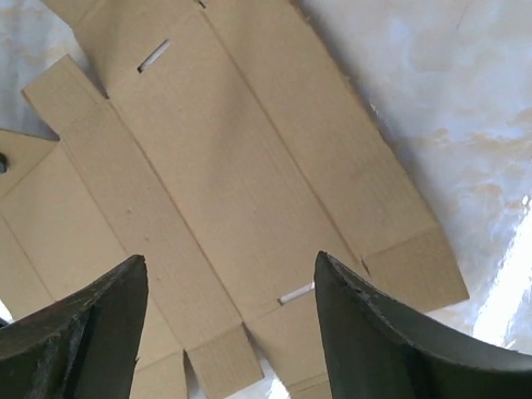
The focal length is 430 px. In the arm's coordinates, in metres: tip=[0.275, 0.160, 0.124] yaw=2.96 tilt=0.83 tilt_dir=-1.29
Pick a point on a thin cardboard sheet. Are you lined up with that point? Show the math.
Thin cardboard sheet: at (232, 159)
Where the gripper would land if lowered straight down: (318, 214)
Offset right in the image ≈ -0.055 m
Offset up in the image ≈ 0.030 m
Image right, in the arm's axes = (cos(yaw), sin(yaw)) = (cos(2.96), sin(2.96)) = (-0.984, 0.181)
Image up, in the arm's axes = (-sin(yaw), cos(yaw)) = (-0.181, -0.984)
Move = offset right × image right + offset up × image up = -0.055 × (-0.984, 0.181) + 0.030 × (-0.181, -0.984) = (0.049, -0.039) m
Goal = tip + move = (0.275, 0.160) + (0.049, -0.039) = (0.324, 0.121) m
Distance to move = √(0.049² + (-0.039)²) = 0.063 m
Lined up (within 0.02 m)? 0.063 ≥ 0.02, so no
